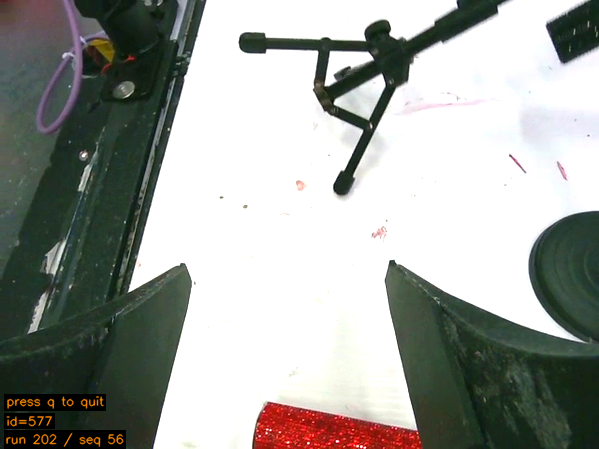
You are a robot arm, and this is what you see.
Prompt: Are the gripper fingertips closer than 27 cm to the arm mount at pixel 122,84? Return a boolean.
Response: false

